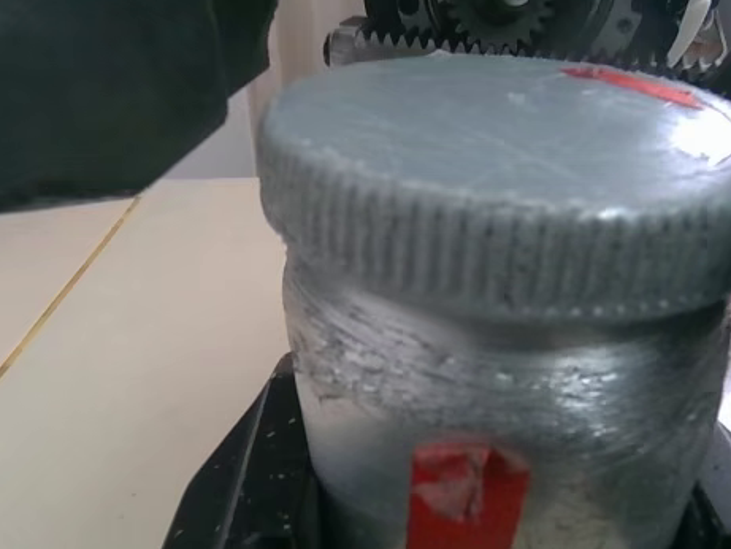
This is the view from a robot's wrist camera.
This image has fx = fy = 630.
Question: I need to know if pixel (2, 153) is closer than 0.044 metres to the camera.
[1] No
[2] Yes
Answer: 1

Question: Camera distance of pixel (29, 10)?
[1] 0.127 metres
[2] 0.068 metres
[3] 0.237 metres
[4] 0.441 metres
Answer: 2

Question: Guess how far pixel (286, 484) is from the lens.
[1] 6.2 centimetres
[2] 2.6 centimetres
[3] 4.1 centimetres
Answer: 1

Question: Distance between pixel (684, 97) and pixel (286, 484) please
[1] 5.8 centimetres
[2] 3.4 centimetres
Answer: 1

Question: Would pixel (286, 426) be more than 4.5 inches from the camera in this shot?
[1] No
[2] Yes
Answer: 1

